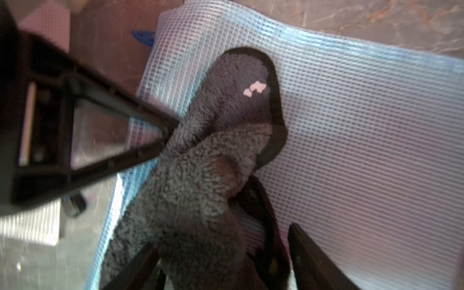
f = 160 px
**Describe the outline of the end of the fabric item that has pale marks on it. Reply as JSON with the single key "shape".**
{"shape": "rounded"}

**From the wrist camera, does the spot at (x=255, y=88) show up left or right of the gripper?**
right

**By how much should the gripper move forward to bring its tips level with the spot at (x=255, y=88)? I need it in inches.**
2.0

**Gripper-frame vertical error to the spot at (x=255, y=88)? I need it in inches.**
up 2.7

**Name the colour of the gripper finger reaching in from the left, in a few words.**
Black

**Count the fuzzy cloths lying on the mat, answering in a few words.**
One cloth

